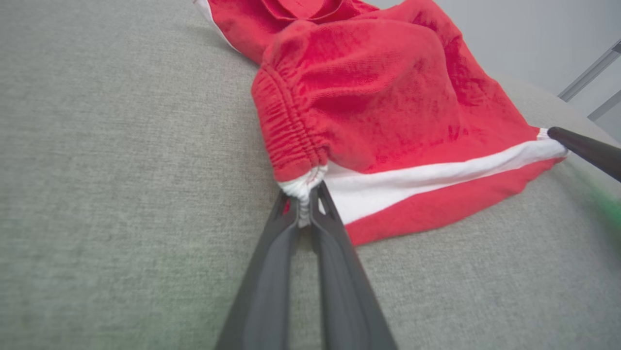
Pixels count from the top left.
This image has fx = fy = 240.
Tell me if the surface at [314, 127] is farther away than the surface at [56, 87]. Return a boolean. false
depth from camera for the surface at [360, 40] ~10.2 cm
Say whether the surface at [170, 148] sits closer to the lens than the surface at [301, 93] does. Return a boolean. false
